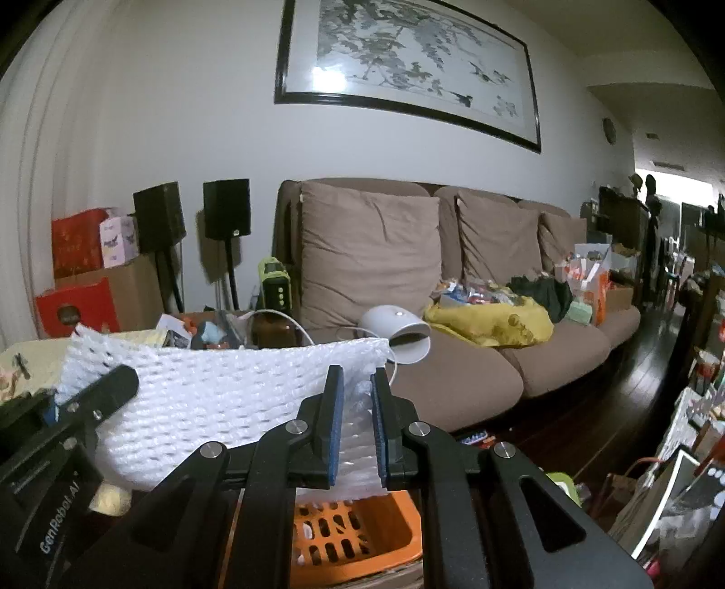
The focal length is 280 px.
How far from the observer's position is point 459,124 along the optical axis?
3.939 feet

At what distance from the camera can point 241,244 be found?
3.655 ft

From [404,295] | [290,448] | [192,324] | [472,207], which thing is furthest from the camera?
[472,207]

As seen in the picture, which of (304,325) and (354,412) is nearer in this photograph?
(354,412)

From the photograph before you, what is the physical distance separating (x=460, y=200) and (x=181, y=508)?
4.116 ft

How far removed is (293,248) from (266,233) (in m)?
0.20

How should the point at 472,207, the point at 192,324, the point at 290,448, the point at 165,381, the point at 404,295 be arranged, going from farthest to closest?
the point at 472,207, the point at 404,295, the point at 192,324, the point at 165,381, the point at 290,448

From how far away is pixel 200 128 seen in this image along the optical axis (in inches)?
34.86

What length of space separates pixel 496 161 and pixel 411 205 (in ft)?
2.65

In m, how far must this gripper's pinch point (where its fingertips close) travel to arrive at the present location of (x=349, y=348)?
0.01

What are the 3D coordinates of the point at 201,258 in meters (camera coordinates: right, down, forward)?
(-0.671, -0.182, 1.077)

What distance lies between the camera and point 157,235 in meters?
0.74

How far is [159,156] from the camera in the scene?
0.86 meters

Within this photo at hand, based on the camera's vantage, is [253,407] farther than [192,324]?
No

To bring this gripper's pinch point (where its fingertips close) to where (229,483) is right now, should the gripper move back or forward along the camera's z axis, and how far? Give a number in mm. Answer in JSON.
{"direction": "back", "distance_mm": 72}

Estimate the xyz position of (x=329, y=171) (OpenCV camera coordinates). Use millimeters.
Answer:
(-113, -562, 1120)

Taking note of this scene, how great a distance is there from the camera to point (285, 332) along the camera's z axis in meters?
0.49

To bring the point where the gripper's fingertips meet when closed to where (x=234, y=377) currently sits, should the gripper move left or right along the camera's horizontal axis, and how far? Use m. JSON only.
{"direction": "left", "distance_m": 0.064}

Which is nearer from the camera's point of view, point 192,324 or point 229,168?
point 192,324

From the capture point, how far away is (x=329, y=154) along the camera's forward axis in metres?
1.09

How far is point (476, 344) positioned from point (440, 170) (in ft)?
3.04

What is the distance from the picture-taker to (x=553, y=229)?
3.951ft

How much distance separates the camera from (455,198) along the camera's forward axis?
1104mm

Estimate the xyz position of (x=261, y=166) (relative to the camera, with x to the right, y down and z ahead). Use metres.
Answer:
(-0.398, -0.562, 1.033)

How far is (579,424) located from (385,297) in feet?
3.31

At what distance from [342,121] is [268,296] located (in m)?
0.95

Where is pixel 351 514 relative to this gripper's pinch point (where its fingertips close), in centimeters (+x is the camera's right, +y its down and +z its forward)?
(-0.6, 19.3, 10.4)
